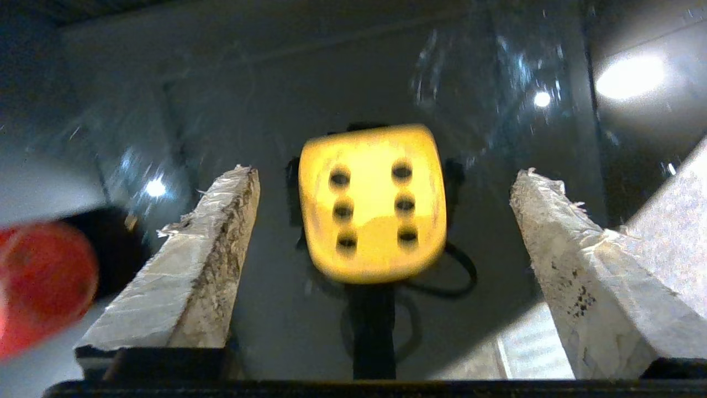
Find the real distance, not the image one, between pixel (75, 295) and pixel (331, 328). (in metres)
About 0.119 m
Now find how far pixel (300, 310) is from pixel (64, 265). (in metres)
About 0.109 m
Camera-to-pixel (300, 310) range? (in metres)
About 0.186 m
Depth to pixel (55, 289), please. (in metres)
About 0.153 m
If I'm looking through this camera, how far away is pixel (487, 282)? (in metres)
About 0.176 m
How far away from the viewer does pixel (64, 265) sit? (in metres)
About 0.158 m
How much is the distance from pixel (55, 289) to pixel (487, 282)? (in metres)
About 0.197 m
